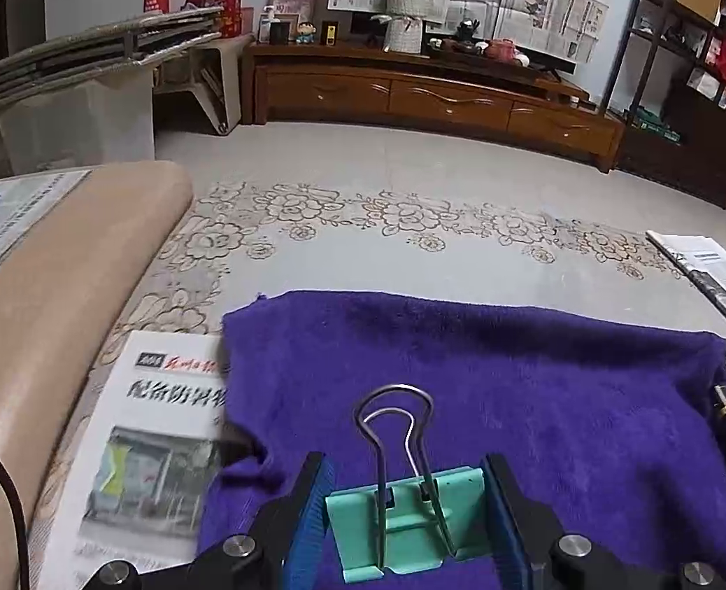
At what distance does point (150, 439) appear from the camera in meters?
0.213

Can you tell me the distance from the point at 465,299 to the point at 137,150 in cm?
140.8

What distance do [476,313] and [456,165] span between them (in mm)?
1518

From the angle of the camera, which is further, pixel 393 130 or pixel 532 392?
pixel 393 130

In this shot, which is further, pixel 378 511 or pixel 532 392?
pixel 532 392

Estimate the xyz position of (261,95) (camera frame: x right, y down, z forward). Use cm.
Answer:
(-47.4, -92.4, 179.6)

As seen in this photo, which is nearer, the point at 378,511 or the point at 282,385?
the point at 378,511

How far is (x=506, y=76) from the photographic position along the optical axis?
5.563 ft

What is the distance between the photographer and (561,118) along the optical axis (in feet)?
5.846

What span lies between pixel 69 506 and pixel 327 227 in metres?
0.305

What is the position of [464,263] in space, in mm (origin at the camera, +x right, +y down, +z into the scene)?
(87, -28, 365)

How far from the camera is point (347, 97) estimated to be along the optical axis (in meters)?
1.806

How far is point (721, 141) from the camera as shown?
1.765 metres

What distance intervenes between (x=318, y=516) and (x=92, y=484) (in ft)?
0.571

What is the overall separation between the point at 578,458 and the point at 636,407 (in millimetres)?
74

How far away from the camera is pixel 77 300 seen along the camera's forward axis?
0.246 meters

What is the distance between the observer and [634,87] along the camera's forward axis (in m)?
1.907

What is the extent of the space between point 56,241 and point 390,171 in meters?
1.360

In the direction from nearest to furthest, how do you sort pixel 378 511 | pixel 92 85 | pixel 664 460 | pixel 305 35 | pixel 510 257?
1. pixel 378 511
2. pixel 664 460
3. pixel 510 257
4. pixel 92 85
5. pixel 305 35

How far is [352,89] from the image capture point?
178.4 centimetres

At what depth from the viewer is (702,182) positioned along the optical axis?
194.4 cm

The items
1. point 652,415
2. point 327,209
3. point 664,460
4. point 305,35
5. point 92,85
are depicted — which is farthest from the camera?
point 305,35

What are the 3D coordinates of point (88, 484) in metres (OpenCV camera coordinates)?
(-0.156, 0.096, 0.186)
